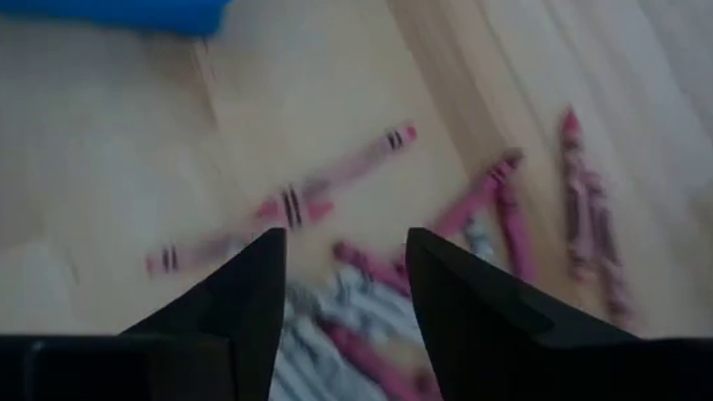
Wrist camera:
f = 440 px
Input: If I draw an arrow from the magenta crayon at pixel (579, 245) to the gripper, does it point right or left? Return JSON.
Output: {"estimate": "left"}
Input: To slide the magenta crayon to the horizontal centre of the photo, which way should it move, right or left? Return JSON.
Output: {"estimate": "left"}
